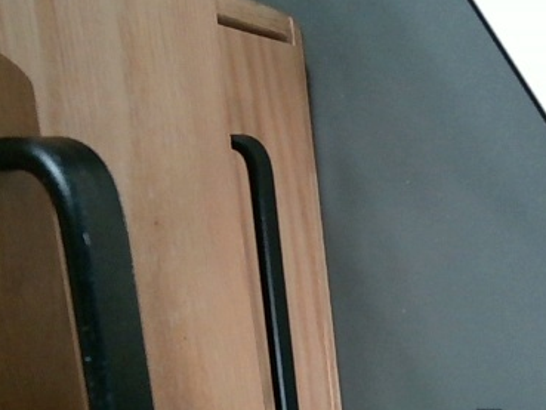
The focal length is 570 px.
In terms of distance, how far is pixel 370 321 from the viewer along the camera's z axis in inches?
15.57

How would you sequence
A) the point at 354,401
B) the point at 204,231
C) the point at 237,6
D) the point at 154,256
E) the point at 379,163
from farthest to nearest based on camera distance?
the point at 354,401 > the point at 379,163 > the point at 237,6 > the point at 204,231 > the point at 154,256

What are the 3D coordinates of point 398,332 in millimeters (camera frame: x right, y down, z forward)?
(87, 88, 386)

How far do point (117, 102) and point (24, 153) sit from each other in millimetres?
66

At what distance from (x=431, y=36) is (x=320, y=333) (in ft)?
0.687

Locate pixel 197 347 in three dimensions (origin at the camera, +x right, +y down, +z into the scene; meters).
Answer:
(-0.027, 0.052, 0.210)

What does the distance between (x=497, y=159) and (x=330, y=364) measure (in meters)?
0.184

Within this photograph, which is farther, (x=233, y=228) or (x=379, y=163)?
(x=379, y=163)

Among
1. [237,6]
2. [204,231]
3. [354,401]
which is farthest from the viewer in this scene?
[354,401]

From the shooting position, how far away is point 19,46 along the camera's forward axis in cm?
16.9

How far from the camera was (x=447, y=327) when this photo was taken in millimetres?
368

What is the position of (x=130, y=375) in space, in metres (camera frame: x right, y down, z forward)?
(-0.031, 0.037, 0.126)

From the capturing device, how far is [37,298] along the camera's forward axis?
0.156m

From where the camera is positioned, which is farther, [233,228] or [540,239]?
[540,239]

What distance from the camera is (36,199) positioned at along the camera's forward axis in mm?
161

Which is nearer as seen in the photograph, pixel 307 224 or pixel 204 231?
pixel 204 231

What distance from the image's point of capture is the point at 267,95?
1.131 feet

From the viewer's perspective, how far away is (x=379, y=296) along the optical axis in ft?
1.279

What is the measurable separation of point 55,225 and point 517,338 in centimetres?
29.2

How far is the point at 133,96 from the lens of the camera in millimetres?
203

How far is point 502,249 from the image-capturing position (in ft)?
1.127

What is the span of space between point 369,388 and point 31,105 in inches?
12.50

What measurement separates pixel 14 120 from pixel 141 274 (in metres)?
0.062
